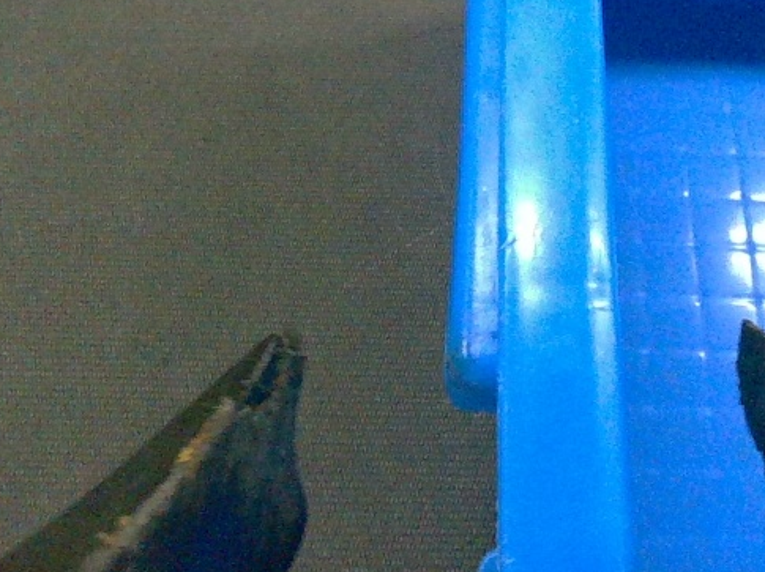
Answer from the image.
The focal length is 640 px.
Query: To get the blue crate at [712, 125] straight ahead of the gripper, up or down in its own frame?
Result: Go down.
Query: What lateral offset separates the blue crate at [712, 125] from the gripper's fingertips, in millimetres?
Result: Best guess: 98 mm to the right.
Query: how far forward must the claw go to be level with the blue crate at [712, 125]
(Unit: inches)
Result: I'd say 7.3 in.
